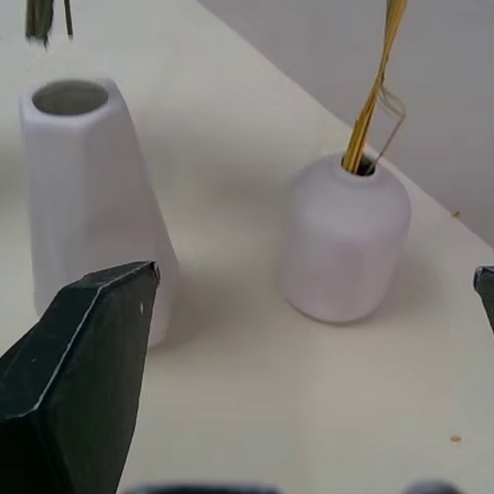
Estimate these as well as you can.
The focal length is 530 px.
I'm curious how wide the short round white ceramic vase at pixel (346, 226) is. 6.6 centimeters or so.
